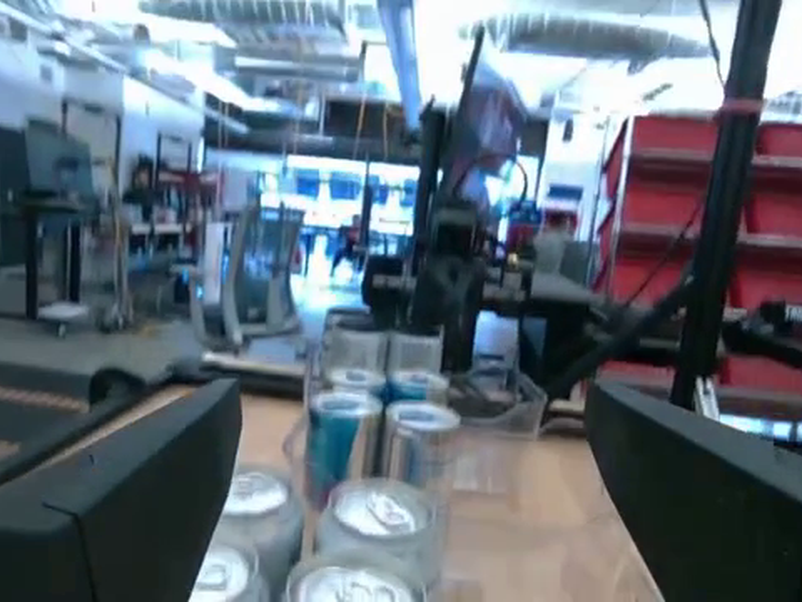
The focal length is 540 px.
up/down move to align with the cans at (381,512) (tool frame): Down by 13.4 centimeters
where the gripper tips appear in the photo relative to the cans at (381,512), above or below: Above
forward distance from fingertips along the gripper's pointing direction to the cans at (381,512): 12.2 centimeters
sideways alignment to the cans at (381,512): Left by 0.8 centimeters
